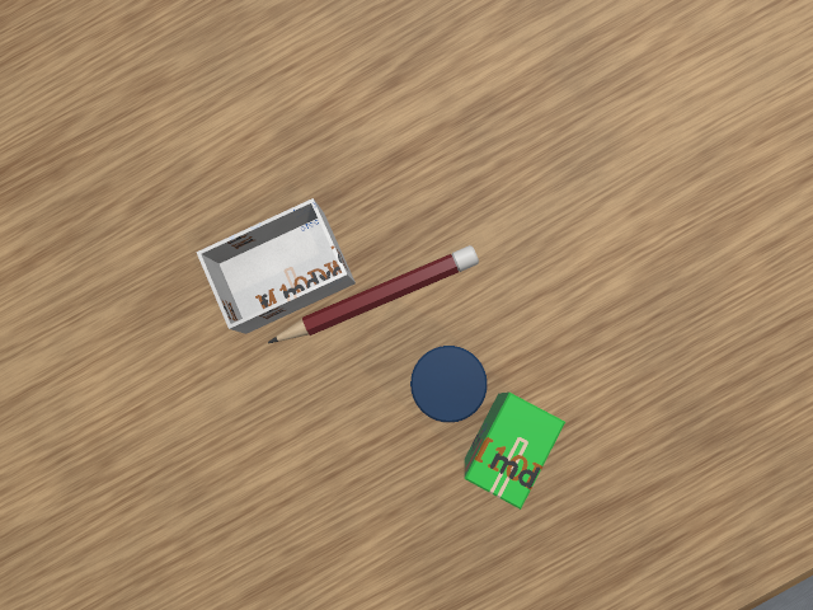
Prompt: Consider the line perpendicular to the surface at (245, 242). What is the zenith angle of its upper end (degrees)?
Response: 90

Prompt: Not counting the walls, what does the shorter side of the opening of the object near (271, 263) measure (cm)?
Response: 4

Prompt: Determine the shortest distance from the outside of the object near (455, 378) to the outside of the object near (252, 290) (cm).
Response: 5

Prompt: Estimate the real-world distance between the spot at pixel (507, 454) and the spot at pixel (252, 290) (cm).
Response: 19

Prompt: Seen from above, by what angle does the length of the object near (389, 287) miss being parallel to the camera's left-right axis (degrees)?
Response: 23

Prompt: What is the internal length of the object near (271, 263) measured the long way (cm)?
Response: 6

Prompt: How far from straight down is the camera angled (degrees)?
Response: 7

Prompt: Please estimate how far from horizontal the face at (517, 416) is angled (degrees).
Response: 0

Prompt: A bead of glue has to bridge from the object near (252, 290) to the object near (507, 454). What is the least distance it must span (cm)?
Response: 10

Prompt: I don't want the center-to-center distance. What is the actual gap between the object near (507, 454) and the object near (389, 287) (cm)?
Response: 7

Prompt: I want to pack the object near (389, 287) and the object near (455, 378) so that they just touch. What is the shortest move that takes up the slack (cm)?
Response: 3

